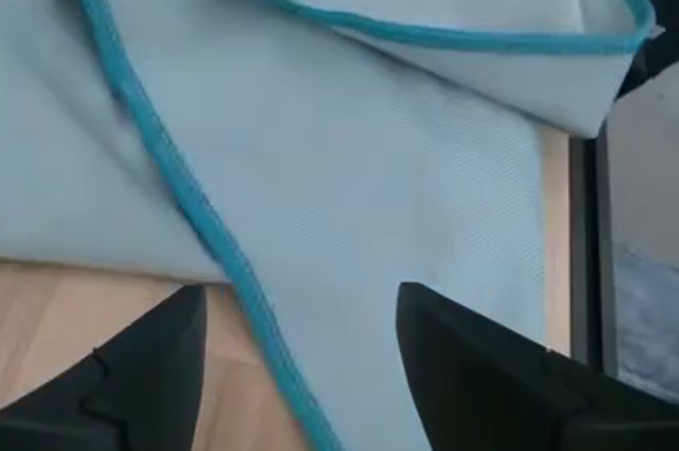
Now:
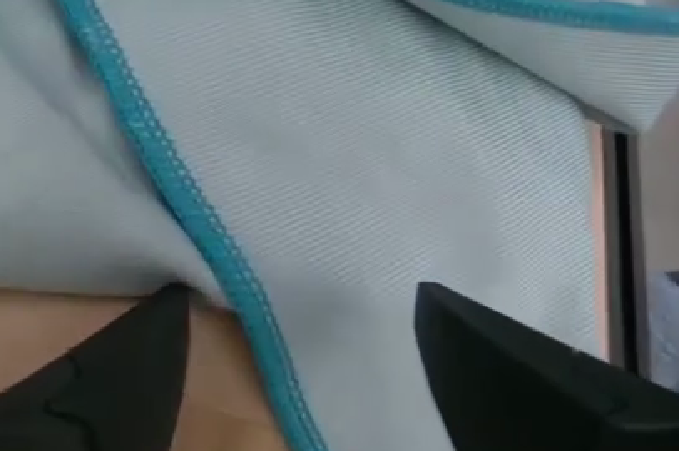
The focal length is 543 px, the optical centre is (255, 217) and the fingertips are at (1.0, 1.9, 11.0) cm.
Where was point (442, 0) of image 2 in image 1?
[398, 43]
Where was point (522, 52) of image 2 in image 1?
[471, 79]
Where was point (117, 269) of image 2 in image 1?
[147, 255]
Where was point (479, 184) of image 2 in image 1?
[438, 191]
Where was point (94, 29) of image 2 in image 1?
[129, 83]
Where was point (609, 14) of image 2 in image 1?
[545, 42]
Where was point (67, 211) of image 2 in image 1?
[110, 216]
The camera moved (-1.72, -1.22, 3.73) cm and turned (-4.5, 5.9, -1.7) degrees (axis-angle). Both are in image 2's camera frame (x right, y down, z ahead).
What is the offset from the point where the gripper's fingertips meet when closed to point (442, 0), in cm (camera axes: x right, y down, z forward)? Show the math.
Match in image 1: (398, 43)
Lens distortion: small
With the camera's turn undone = (398, 43) rotated by (4.5, -5.9, 1.7) degrees = (348, 3)
Disparity in x = 348 - 442 = -94 px
Pixels from centre = 348 - 255 = 93 px
Depth = (focal length * move right - pixels from centre * move ahead) / disparity = (543 * (-1.72) - 93 * 3.73) / (-94) = (-933.96 - 346.89) / (-94) = -1280.85 / (-94) = 13.6 cm
Right of the camera = (x - centre x) * depth / focal length = (442 - 255) * 13.6 / 543 = 4.7 cm
Down from the camera = (y - centre y) * depth / focal length = (0 - 217) * 13.6 / 543 = -5.4 cm
Offset = (right, down, depth) - fingertips = (4.7, -5.4, 13.6) - (1.0, 1.9, 11.0) = (3.7, -7.3, 2.6) cm
Would closing now pinch that exact spot? no
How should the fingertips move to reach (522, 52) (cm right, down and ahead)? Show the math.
Match in image 1: (471, 79)
Lens distortion: small
With the camera's turn undone = (471, 79) rotated by (4.5, -5.9, 1.7) degrees = (417, 44)
Disparity in x = 417 - 522 = -105 px
Pixels from centre = 417 - 255 = 162 px
Depth = (focal length * move right - pixels from centre * move ahead) / disparity = (543 * (-1.72) - 162 * 3.73) / (-105) = (-933.96 - 604.26) / (-105) = -1538.22 / (-105) = 14.6 cm
Right of the camera = (x - centre x) * depth / focal length = (522 - 255) * 14.6 / 543 = 7.2 cm
Down from the camera = (y - centre y) * depth / focal length = (52 - 217) * 14.6 / 543 = -4.4 cm
Offset = (right, down, depth) - fingertips = (7.2, -4.4, 14.6) - (1.0, 1.9, 11.0) = (6.2, -6.3, 3.6) cm
Would closing now pinch that exact spot? no
